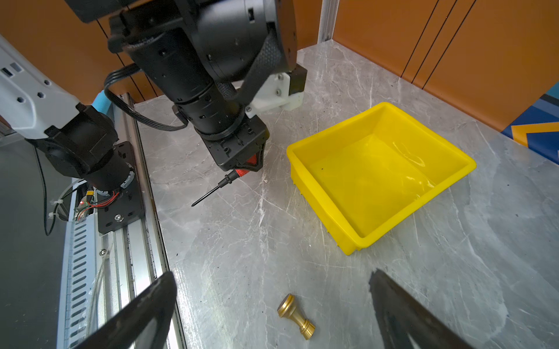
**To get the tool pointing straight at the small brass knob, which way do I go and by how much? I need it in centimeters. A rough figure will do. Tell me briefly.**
That's 2 centimetres to the right and 17 centimetres down.

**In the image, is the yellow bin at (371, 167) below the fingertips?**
No.

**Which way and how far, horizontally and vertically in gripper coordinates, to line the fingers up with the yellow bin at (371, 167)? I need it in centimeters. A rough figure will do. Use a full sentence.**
The gripper should go 20 centimetres to the right and 9 centimetres down.

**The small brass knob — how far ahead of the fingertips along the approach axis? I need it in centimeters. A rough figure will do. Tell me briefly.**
Roughly 8 centimetres ahead of the tips.

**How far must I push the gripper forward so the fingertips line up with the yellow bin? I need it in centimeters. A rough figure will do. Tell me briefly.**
Approx. 28 centimetres.

